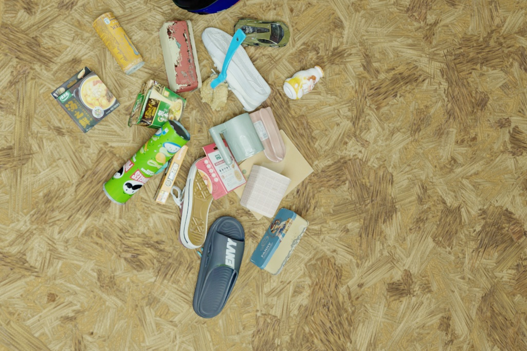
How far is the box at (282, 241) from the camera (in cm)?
122.3
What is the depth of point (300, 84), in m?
1.219
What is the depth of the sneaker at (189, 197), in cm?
117.1
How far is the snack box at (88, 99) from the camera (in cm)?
113.9
